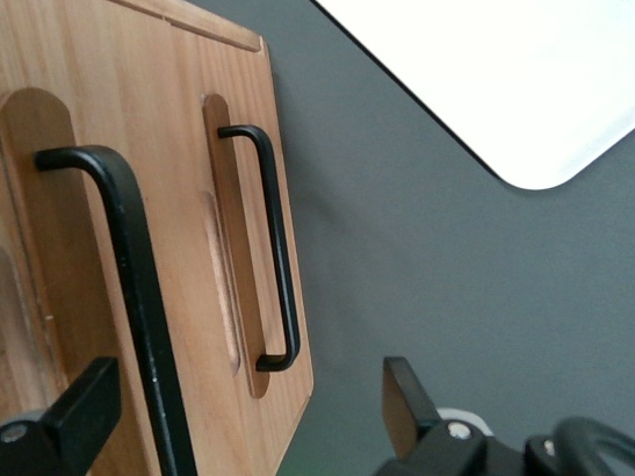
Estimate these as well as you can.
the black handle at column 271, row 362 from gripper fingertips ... 6.4 inches
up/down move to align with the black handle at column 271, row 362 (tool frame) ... 2.8 inches down
